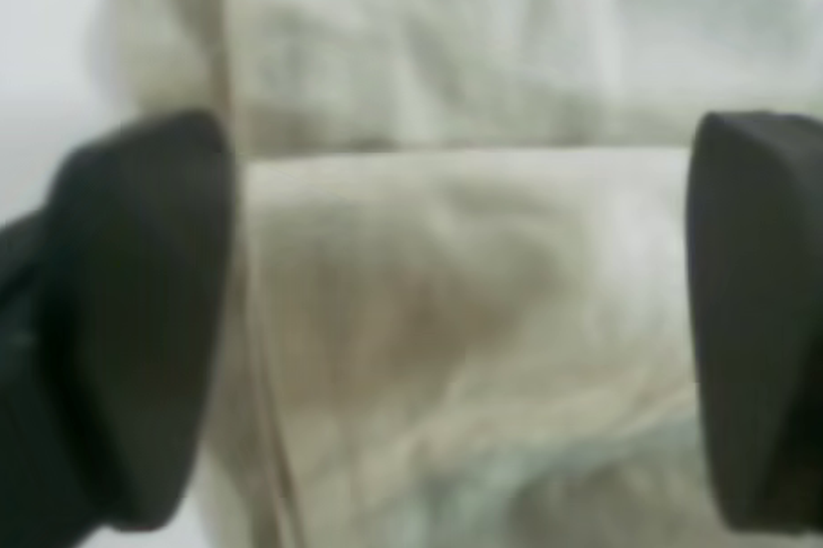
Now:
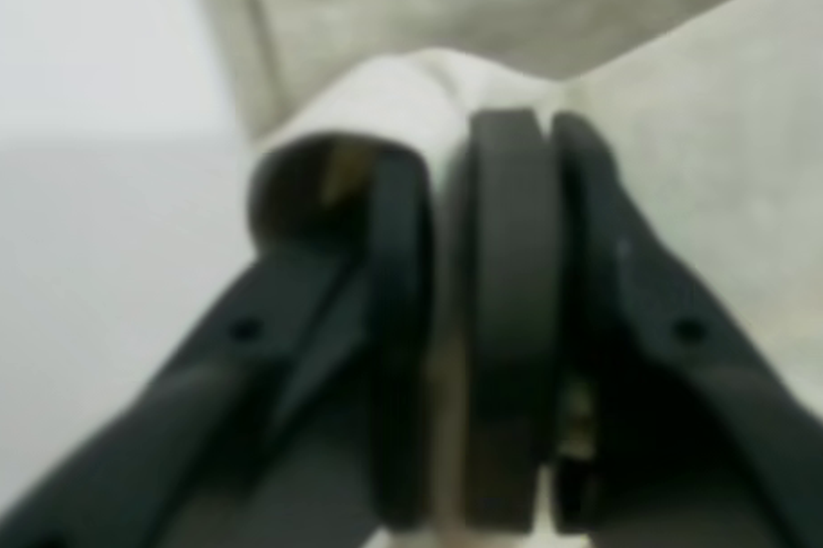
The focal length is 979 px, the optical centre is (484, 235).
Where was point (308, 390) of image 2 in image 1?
on the gripper
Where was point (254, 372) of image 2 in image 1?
on the gripper
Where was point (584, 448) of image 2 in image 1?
on the gripper
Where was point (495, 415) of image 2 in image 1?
on the gripper
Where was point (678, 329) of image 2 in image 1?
on the gripper
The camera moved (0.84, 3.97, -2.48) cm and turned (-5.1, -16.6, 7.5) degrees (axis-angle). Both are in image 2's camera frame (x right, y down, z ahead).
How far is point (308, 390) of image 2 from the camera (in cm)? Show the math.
In image 1: it moves with the camera, so can't triangulate
Estimated depth ~ 8.3 cm
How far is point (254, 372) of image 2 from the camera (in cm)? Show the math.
In image 1: it moves with the camera, so can't triangulate
Estimated depth ~ 7.9 cm
